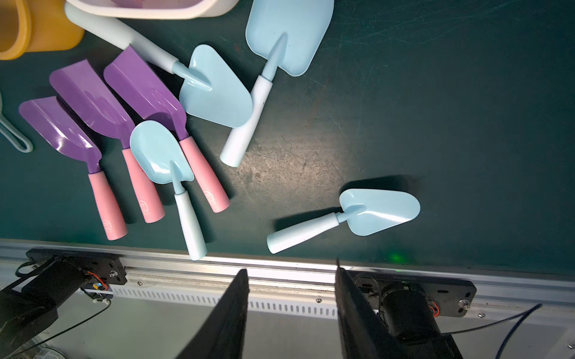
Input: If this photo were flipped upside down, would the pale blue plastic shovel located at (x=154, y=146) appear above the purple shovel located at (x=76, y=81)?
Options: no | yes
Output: yes
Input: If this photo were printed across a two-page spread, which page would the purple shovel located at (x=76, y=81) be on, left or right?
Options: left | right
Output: left
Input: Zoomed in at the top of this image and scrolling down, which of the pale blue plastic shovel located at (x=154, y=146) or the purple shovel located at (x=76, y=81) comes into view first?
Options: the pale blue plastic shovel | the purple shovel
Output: the purple shovel
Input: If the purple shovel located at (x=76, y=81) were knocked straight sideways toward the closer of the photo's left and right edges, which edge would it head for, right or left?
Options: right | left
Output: left
